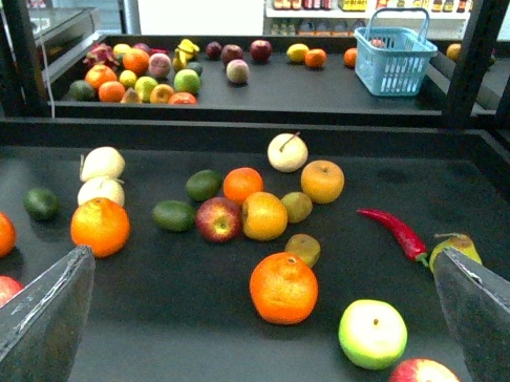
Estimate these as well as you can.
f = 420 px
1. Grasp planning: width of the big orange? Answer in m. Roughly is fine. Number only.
0.10
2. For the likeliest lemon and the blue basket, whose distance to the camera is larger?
likeliest lemon
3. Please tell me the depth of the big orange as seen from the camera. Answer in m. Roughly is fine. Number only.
0.56
